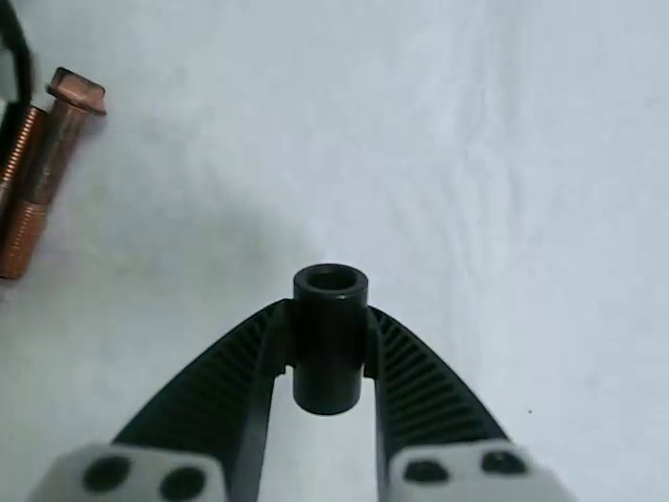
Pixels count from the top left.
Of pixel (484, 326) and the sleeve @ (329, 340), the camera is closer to the sleeve @ (329, 340).
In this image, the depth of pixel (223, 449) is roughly 0.08 metres.
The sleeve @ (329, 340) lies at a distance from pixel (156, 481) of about 0.06 metres.
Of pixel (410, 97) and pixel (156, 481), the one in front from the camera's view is pixel (156, 481).
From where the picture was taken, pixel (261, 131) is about 0.17 metres away.
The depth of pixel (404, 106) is 0.17 metres.
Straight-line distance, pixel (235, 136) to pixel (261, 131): 0.01 metres.
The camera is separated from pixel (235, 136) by 0.17 metres.
